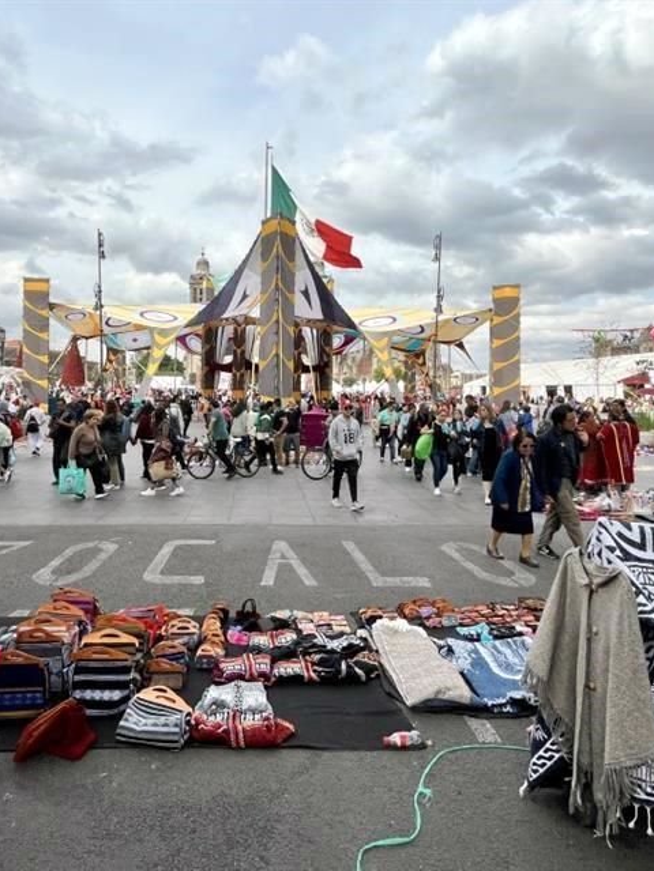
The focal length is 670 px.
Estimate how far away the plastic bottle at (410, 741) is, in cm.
363.7
